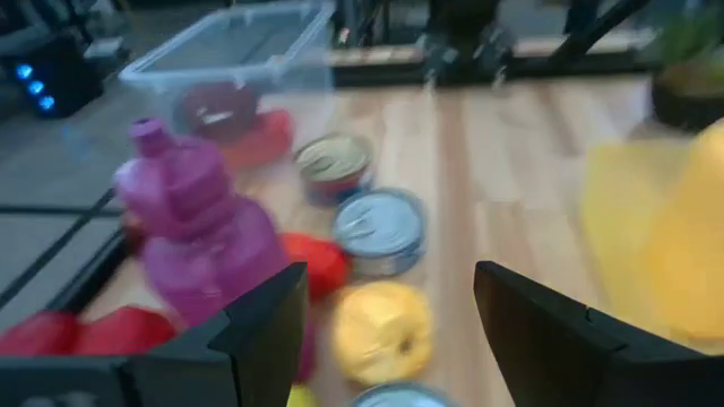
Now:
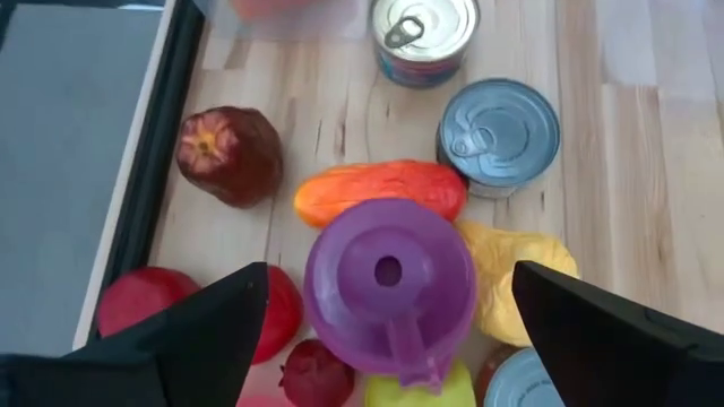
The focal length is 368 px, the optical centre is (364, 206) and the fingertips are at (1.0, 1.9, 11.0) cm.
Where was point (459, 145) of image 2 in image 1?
[348, 229]
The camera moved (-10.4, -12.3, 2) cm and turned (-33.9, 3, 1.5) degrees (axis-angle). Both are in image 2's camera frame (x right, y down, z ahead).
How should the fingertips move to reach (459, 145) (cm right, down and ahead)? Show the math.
Same point in image 1: (348, 229)
Lens distortion: small
Without the rotation = (348, 229) rotated by (33.9, -3, -1.5) degrees = (321, -9)
Parallax in y = -9 - 145 = -154 px
Pixels from centre = -9 - 206 = -215 px
Depth = (focal length * move down - pixels from centre * move ahead) / parallax = (368 * (-12.3) - (-215) * 2) / (-154) = (-4526.4 - (-430)) / (-154) = -4096.4 / (-154) = 26.6 cm
Right of the camera = (x - centre x) * depth / focal length = (459 - 364) * 26.6 / 368 = 6.9 cm
Down from the camera = (y - centre y) * depth / focal length = (145 - 206) * 26.6 / 368 = -4.4 cm
Offset = (right, down, depth) - fingertips = (6.9, -4.4, 26.6) - (1.0, 1.9, 11.0) = (5.9, -6.3, 15.6) cm
Between the fingers? no
